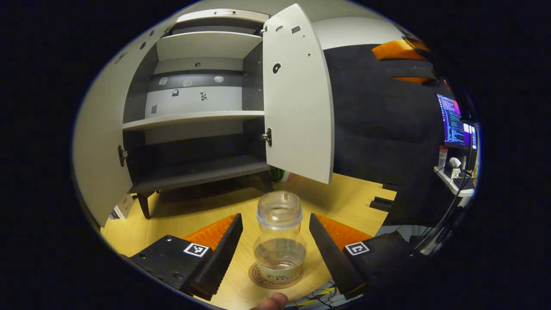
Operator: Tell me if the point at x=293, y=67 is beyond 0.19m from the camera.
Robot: yes
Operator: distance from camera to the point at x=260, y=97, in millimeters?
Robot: 470
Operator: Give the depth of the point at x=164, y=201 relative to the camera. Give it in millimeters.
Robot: 402
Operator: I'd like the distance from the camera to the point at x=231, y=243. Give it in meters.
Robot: 0.098
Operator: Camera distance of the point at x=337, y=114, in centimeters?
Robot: 95.8
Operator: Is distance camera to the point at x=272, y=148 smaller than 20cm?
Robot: no
